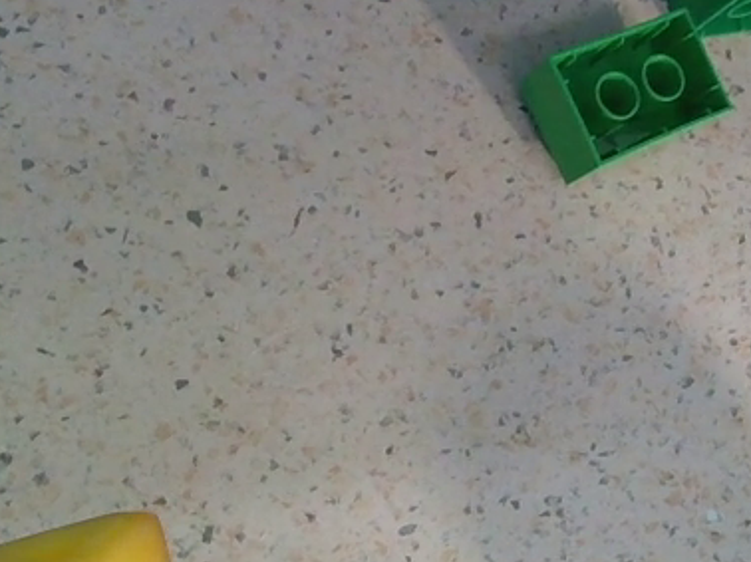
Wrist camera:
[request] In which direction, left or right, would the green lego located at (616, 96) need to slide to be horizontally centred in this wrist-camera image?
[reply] left
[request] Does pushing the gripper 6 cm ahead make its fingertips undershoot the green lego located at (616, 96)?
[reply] yes
